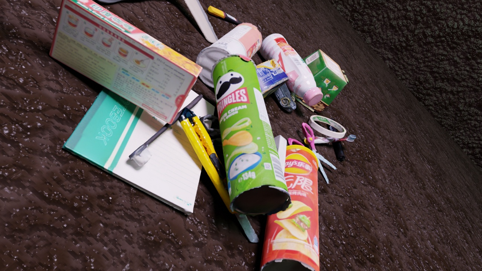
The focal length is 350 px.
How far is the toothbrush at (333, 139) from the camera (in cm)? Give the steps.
Opposite edges: (303, 141), (356, 138)
Real span across the line of sight ≈ 11.8 cm
Span in the image = √((356 − 303)² + (141 − 138)²) = 53 px
Distance = focal length × real span / span in the image = 350 × 11.8 / 53 = 77.9 cm
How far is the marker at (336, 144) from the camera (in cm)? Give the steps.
Opposite edges: (331, 125), (341, 161)
Real span across the line of sight ≈ 8.9 cm
Span in the image = √((341 − 331)² + (161 − 125)²) = 37 px
Distance = focal length × real span / span in the image = 350 × 8.9 / 37 = 84.2 cm
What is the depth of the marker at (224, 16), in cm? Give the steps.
Opposite edges: (207, 8), (240, 23)
Real span across the line of sight ≈ 8.6 cm
Span in the image = √((240 − 207)² + (23 − 8)²) = 36 px
Distance = focal length × real span / span in the image = 350 × 8.6 / 36 = 83.6 cm
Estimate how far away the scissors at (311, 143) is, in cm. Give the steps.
Opposite edges: (287, 140), (329, 182)
Real span across the line of sight ≈ 11.7 cm
Span in the image = √((329 − 287)² + (182 − 140)²) = 59 px
Distance = focal length × real span / span in the image = 350 × 11.7 / 59 = 69.4 cm
